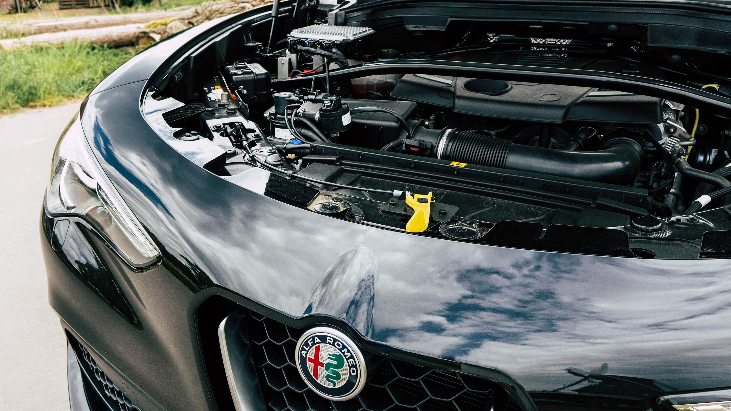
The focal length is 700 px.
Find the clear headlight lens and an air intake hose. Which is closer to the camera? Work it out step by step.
Clear headlight lens: at (94, 198), depth ~ 134.5 cm
Air intake hose: at (541, 158), depth ~ 154.8 cm
Compare the depths: 134.5 < 154.8
Answer: clear headlight lens
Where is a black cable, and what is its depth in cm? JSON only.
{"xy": [313, 179], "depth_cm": 138.6}
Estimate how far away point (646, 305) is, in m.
1.039
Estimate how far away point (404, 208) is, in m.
1.292
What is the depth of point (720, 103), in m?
1.342
